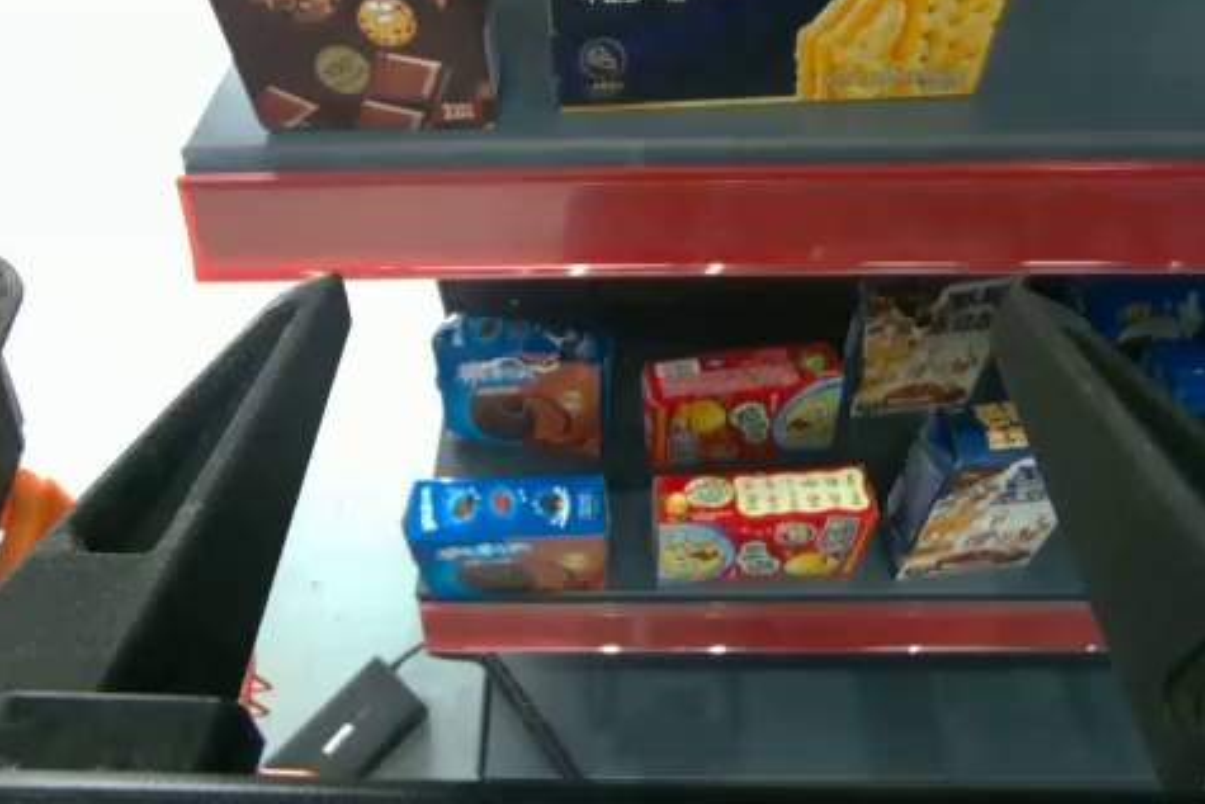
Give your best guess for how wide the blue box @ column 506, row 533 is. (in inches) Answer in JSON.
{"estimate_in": 3.0}
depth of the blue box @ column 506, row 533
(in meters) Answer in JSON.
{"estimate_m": 0.520}
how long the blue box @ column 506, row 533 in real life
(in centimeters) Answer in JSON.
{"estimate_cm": 12.3}
